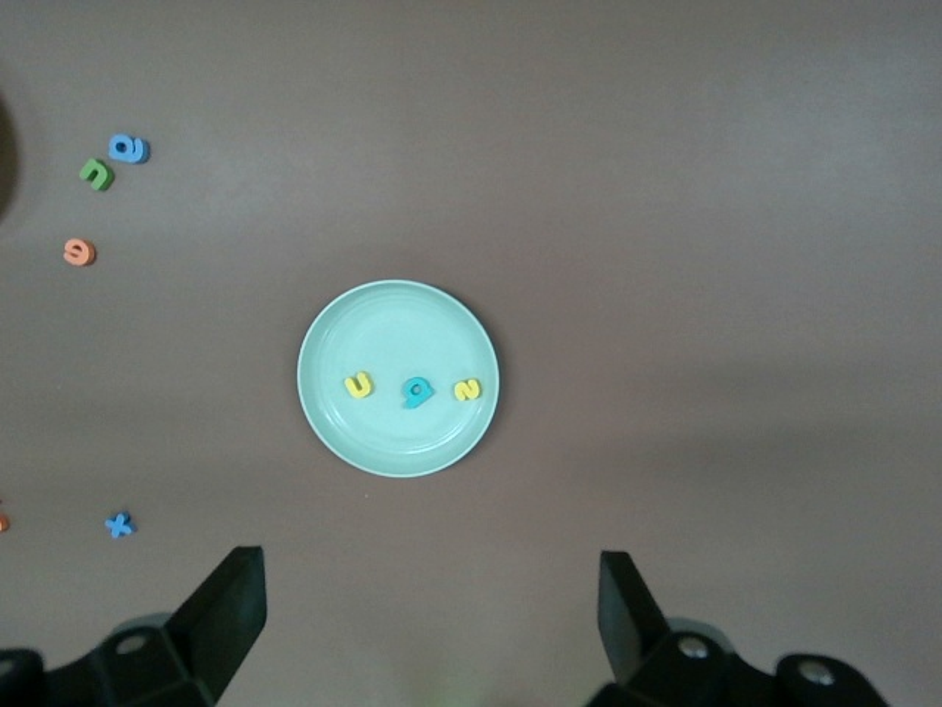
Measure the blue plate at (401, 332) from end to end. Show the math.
Actual size ≈ 19.7 cm
Edges: (298, 378), (498, 378)
Size in the image = 498 - 298 = 200 px
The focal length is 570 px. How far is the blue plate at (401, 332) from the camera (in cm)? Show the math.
Depth = focal length × actual size / size in the image = 570 × 19.7 / 200 = 56.1 cm
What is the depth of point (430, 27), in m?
0.517
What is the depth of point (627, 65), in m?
0.515
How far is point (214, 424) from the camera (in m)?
0.603
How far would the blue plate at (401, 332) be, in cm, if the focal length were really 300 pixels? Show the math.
Depth = focal length × actual size / size in the image = 300 × 19.7 / 200 = 29.6 cm
